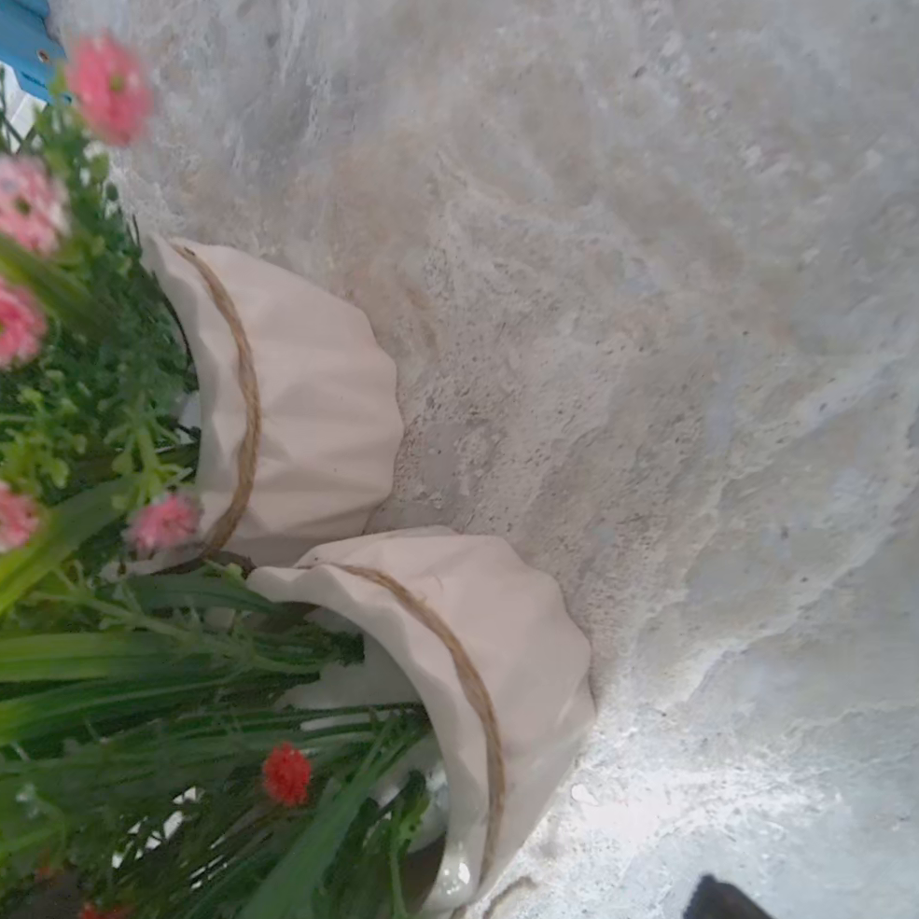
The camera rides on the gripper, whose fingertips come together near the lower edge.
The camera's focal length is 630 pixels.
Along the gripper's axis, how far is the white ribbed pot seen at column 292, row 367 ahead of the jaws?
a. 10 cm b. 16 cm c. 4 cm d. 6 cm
a
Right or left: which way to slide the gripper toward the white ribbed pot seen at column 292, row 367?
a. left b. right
a
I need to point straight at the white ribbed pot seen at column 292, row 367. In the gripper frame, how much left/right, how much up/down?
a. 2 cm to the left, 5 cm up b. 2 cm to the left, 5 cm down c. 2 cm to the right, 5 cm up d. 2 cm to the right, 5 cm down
a
